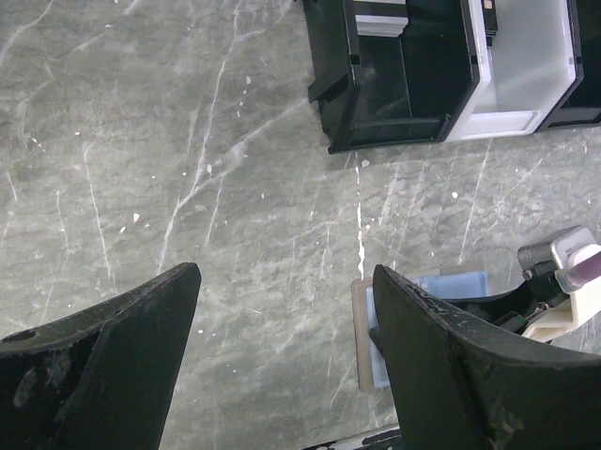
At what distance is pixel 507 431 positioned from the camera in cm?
6.4

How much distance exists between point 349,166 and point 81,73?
0.742 feet

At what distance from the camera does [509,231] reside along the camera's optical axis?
0.416 meters

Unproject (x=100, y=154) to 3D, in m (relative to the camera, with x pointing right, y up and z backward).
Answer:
(-0.147, 0.054, -0.268)

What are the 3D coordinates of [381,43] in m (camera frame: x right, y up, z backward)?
(0.080, 0.179, -0.355)

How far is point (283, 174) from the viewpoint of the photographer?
1.045 feet

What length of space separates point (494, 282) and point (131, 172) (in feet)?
1.251

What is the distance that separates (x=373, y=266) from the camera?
350 millimetres

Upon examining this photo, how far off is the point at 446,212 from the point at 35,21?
0.384 m

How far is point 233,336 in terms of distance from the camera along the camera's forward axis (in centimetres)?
30.2

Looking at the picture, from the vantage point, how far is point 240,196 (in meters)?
0.305

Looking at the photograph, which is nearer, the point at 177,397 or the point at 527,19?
the point at 177,397

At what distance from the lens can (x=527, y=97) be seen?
0.376 meters

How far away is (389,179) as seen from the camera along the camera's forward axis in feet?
1.174

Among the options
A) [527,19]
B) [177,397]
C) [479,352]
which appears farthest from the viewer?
[527,19]

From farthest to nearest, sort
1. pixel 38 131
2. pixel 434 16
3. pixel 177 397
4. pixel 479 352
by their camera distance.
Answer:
pixel 434 16 → pixel 177 397 → pixel 38 131 → pixel 479 352

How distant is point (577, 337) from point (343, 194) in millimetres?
369

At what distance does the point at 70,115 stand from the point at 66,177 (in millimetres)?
45

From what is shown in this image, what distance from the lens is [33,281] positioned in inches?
9.94

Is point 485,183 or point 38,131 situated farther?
point 485,183

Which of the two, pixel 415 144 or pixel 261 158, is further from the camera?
pixel 415 144

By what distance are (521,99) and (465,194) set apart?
4.50 inches

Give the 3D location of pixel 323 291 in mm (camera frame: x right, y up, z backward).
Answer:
(21, -57, -331)
